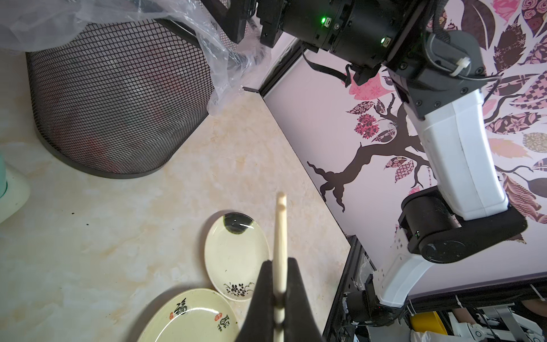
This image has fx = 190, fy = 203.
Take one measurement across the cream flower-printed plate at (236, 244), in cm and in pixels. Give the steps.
Real span ≈ 14.7 cm
Edges: (217, 290), (251, 218)
Span in pixels = √((251 - 217)² + (290 - 218)²) = 80 px
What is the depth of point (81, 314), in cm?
21.4
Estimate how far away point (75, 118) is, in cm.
21.2
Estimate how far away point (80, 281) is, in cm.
22.5
